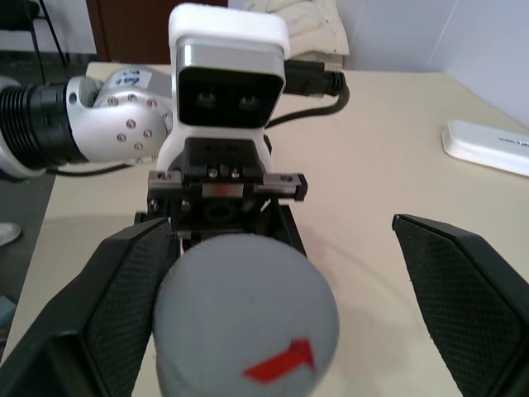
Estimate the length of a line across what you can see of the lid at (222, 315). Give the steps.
Real size ≈ 4.5 cm
Edge pixels: (154, 315), (338, 315)
Size in pixels = 338 - 154 = 184 px
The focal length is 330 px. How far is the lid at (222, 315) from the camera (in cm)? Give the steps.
Distance = focal length × real size / size in pixels = 330 × 4.5 / 184 = 8.1 cm
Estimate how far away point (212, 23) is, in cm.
11.9
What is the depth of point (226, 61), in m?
0.12
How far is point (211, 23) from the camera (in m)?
0.12
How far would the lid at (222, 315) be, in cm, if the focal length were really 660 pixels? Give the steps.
Distance = focal length × real size / size in pixels = 660 × 4.5 / 184 = 16.1 cm
